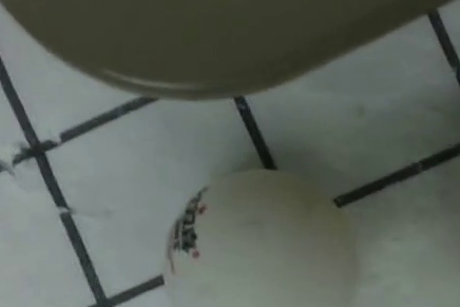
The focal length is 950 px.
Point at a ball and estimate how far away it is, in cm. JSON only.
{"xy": [261, 250], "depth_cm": 18.9}
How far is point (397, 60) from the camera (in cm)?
21.2
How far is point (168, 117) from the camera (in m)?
0.22
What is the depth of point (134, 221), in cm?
21.7
